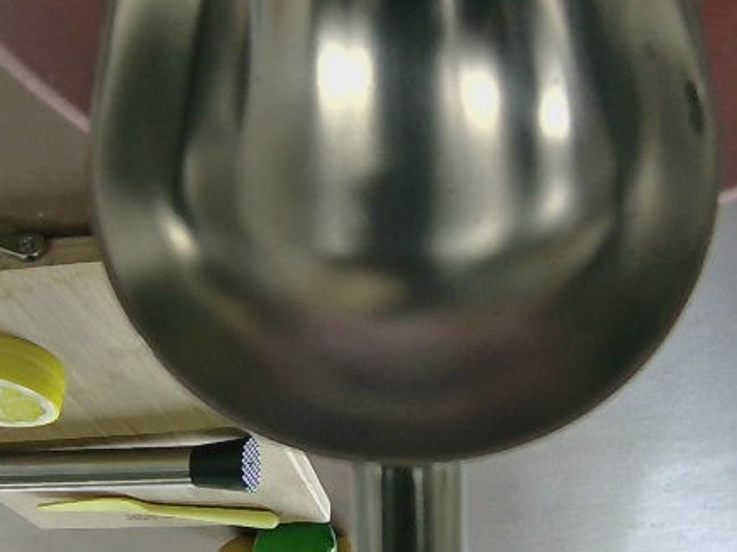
**Tell me the distance from the viewpoint to point x=332, y=244.**
The depth is 8 centimeters.

**Find the depth of point x=512, y=148.**
That's 9 centimeters.

**From the camera's point of view, which is nearer: point x=392, y=293 or point x=58, y=222?**
That would be point x=392, y=293.

**Compute the depth of point x=112, y=187 in camera coordinates.**
It's about 10 centimeters away.

**What's the distance from my viewpoint to point x=127, y=246?**
Approximately 9 centimeters.

